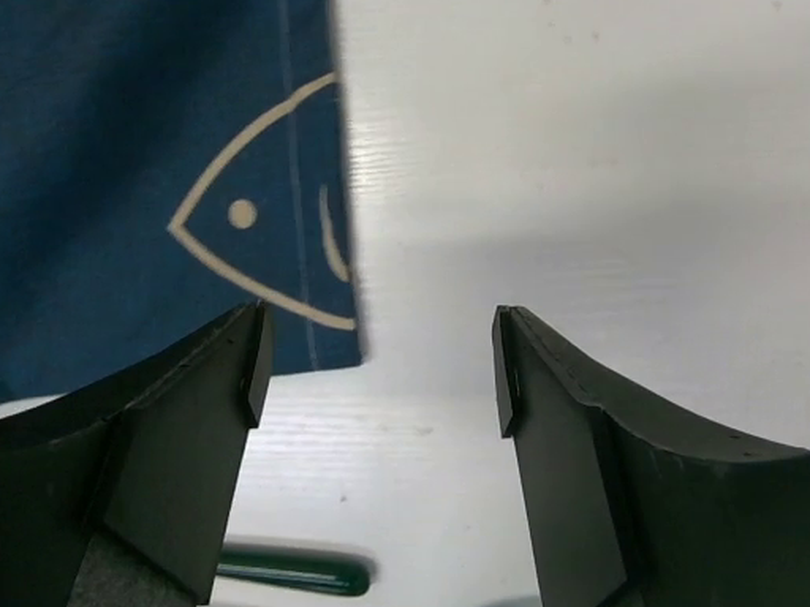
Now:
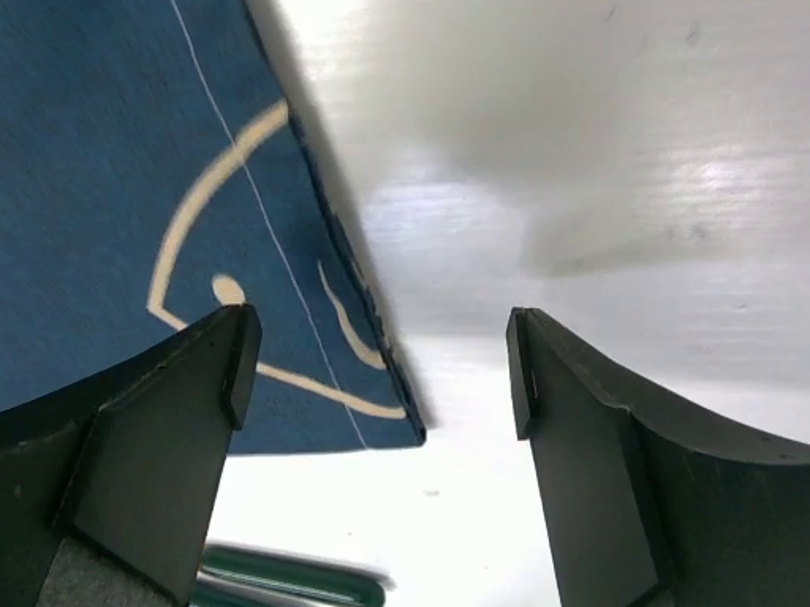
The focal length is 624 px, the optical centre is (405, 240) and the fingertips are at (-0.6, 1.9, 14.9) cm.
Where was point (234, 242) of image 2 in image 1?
[262, 171]
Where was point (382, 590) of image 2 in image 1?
[366, 572]
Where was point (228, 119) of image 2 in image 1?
[294, 80]
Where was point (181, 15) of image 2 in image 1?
[286, 12]
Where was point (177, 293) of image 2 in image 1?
[200, 214]
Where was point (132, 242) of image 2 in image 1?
[181, 167]
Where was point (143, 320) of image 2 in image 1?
[159, 237]
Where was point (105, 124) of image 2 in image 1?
[203, 77]
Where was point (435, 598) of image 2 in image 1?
[416, 585]
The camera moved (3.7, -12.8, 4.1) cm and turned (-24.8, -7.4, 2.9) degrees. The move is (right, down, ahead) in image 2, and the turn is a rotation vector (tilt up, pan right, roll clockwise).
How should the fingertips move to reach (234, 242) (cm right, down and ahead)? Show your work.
Match in image 1: (262, 171)
Lens distortion: small
Corrected for the turn = (262, 171) rotated by (24.8, 7.4, -2.9) degrees = (319, -124)
Parallax in y = -124 − 242 = -366 px
Pixels from centre = -124 − 240 = -364 px
Depth = (focal length × move down − pixels from centre × move ahead) / parallax = (624 × (-12.8) − (-364) × 4.1) / (-366) = (-7987.2 − (-1492.4)) / (-366) = -6494.8 / (-366) = 17.7 cm
Right of the camera = (x − centre x) × depth / focal length = (234 − 405) × 17.7 / 624 = -4.9 cm
Down from the camera = (y − centre y) × depth / focal length = (242 − 240) × 17.7 / 624 = 0.1 cm
Offset = (right, down, depth) − fingertips = (-4.9, 0.1, 17.7) − (-0.6, 1.9, 14.9) = (-4.3, -1.8, 2.8) cm
Would the fingertips close on that exact spot? no
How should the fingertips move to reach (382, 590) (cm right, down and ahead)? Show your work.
Match in image 1: (366, 572)
Lens distortion: small
Corrected for the turn = (366, 572) rotated by (24.8, 7.4, -2.9) degrees = (456, 275)
Parallax in y = 275 − 590 = -315 px
Pixels from centre = 275 − 240 = 35 px
Depth = (focal length × move down − pixels from centre × move ahead) / parallax = (624 × (-12.8) − 35 × 4.1) / (-315) = (-7987.2 − 143.5) / (-315) = -8130.7 / (-315) = 25.8 cm
Right of the camera ≈ -1.0 cm
Down from the camera ≈ 14.7 cm
Offset = (right, down, depth) − fingertips = (-1.0, 14.7, 25.8) − (-0.6, 1.9, 14.9) = (-0.4, 12.8, 10.9) cm
Would the fingertips close on that exact spot? no
